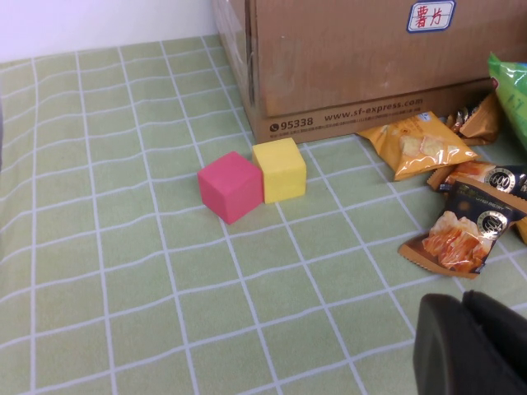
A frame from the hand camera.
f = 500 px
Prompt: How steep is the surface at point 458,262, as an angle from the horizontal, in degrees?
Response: about 29°

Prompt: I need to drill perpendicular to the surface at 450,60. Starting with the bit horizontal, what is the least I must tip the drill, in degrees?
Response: about 4°

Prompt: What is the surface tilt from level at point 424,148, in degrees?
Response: about 14°

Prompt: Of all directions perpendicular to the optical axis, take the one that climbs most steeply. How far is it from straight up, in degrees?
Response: about 46°

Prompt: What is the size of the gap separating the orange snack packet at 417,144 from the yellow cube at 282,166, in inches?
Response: about 3 inches

